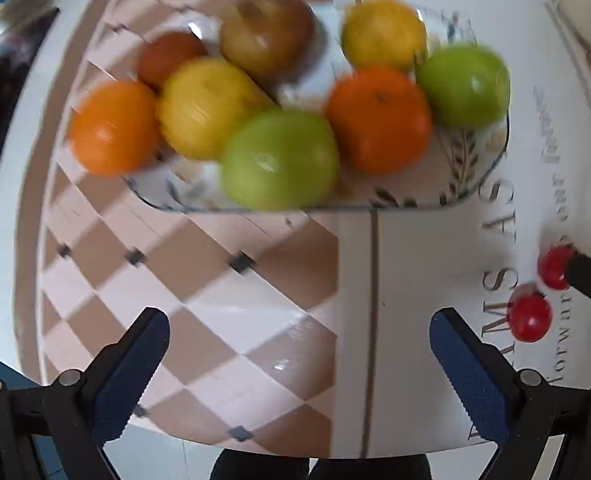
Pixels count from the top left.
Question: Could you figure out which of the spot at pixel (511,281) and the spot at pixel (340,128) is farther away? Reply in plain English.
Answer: The spot at pixel (511,281).

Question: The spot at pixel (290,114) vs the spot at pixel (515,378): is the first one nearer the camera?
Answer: no

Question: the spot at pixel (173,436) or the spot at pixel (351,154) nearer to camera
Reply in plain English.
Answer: The spot at pixel (351,154), it seems.

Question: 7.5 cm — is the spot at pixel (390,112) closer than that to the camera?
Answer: no

